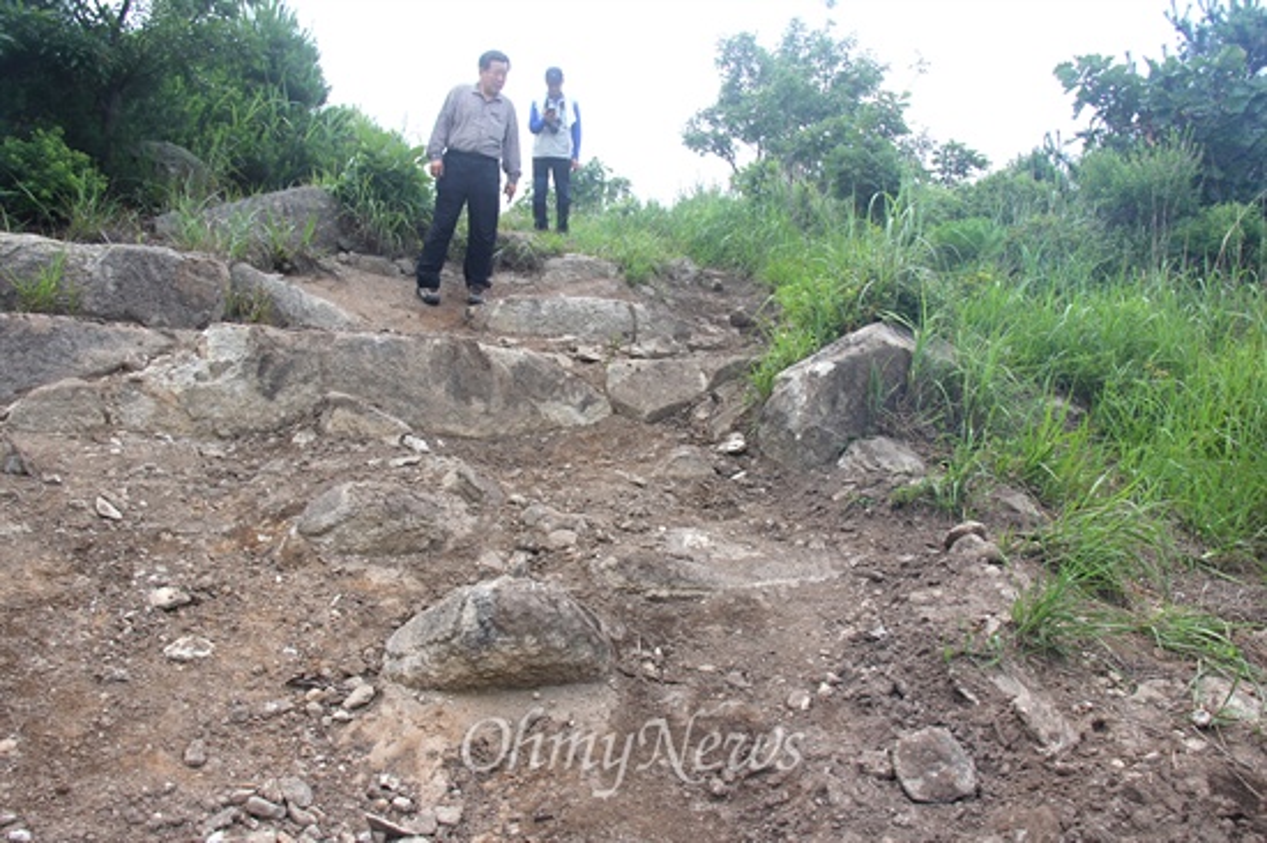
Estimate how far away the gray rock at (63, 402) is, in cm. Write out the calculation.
Opposite edges: (5, 419), (109, 418)
Actual span ≈ 38.0 cm
Apparent span = sqrt((109 - 5)^2 + (419 - 418)^2) = 104 px
Focal length ≈ 980 px
Depth = focal length * actual span / apparent span = 980 * 38.0 / 104 = 358.1 cm
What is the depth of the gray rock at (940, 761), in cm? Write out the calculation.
Opposite edges: (892, 768), (976, 768)
Actual span ≈ 20.0 cm
Apparent span = 976 - 892 = 84 px
Depth = focal length * actual span / apparent span = 980 * 20.0 / 84 = 233.3 cm
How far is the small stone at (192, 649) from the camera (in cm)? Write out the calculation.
Opposite edges: (163, 653), (214, 643)
Actual span ≈ 13.9 cm
Apparent span = sqrt((214 - 163)^2 + (653 - 643)^2) = 52 px
Depth = focal length * actual span / apparent span = 980 * 13.9 / 52 = 262.0 cm
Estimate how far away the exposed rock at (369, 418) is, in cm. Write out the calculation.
Opposite edges: (318, 411), (413, 430)
Actual span ≈ 38.5 cm
Apparent span = sqrt((413 - 318)^2 + (430 - 411)^2) = 97 px
Depth = focal length * actual span / apparent span = 980 * 38.5 / 97 = 389.0 cm
